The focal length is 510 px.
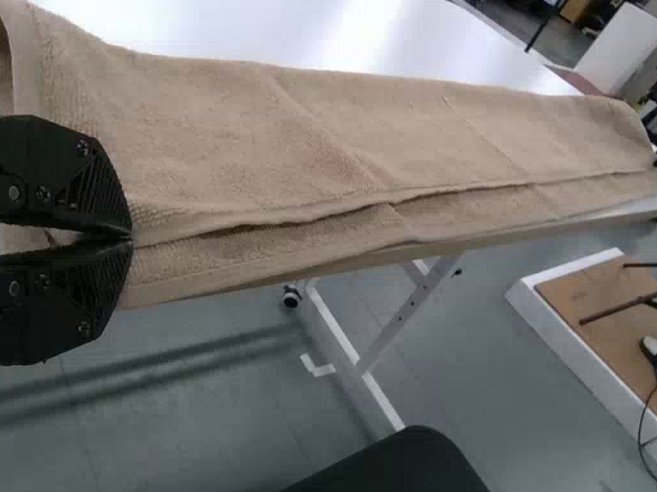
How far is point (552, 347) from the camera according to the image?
1736mm

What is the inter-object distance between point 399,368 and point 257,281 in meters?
1.214

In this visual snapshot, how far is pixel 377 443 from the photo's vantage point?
0.790 metres

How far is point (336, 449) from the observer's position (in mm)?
1109

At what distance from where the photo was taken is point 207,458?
974 millimetres

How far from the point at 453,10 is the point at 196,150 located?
83.8 cm

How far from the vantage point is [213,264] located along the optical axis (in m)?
0.216

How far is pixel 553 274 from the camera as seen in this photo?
1909mm

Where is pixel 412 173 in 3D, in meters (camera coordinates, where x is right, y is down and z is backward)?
(0.057, -0.049, -0.345)

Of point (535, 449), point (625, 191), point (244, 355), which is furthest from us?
point (535, 449)

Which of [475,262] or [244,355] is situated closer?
[244,355]

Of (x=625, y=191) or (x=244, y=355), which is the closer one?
(x=625, y=191)

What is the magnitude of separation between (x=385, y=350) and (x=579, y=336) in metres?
0.885

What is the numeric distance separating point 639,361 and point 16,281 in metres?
1.977

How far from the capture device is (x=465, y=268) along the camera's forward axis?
73.91 inches

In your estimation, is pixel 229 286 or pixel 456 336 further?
pixel 456 336

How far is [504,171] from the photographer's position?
1.379 feet

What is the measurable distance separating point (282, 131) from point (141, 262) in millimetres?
140

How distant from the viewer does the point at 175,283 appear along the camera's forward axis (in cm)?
20.2

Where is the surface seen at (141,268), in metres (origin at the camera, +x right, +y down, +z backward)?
(-0.074, 0.009, -0.195)

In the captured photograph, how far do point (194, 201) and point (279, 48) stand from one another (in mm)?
267

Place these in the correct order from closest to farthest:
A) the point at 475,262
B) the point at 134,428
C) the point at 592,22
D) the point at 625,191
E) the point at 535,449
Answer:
the point at 625,191 → the point at 134,428 → the point at 535,449 → the point at 475,262 → the point at 592,22

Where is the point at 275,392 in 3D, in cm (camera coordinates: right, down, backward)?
(-12.2, 33.4, -114.4)
